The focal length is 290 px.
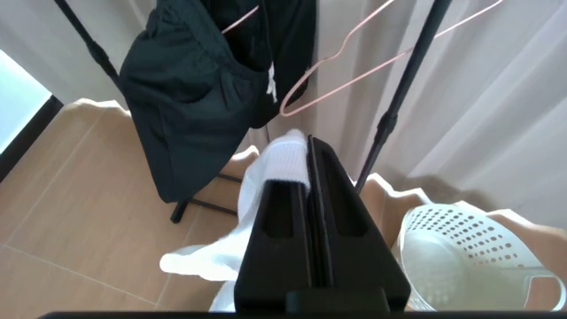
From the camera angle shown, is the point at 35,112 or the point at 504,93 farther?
the point at 35,112

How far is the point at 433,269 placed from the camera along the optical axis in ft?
3.918

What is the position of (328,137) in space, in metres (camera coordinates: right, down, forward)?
(0.183, -0.087, 1.173)

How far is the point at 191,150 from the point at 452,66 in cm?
68.7

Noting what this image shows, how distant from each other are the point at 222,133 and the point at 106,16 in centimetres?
67.2

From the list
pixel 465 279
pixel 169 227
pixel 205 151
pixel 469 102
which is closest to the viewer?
pixel 205 151

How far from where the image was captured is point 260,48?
542 mm

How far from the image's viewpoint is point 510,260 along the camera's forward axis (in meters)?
0.988

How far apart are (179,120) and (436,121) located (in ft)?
2.577

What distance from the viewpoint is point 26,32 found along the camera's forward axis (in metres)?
1.228

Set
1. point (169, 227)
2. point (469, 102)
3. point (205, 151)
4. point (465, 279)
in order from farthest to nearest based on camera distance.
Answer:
point (169, 227)
point (465, 279)
point (469, 102)
point (205, 151)

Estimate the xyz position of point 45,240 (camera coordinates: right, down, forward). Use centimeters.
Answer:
(-113.2, 38.8, 135.6)

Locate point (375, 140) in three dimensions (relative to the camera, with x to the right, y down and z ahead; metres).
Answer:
(0.209, -0.043, 0.654)

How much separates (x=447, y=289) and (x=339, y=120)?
808 millimetres

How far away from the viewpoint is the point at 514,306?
91.1 centimetres

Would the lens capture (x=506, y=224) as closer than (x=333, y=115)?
No

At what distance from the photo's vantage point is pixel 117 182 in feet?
4.930

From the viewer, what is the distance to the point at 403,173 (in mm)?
1235

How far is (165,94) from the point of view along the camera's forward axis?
0.477 meters

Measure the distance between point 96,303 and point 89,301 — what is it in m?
0.033

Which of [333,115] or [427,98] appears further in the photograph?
[333,115]

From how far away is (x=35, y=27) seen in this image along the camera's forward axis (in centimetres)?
117.9

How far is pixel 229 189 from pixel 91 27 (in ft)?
2.834
